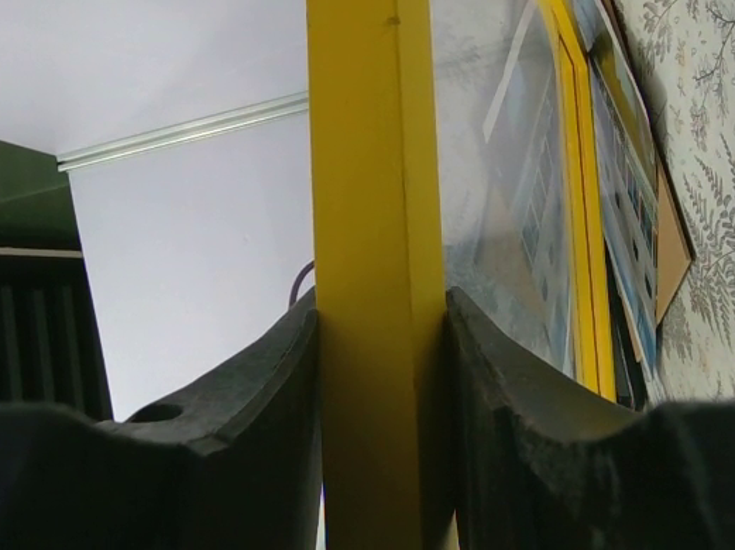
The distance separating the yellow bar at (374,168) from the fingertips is 5 cm.
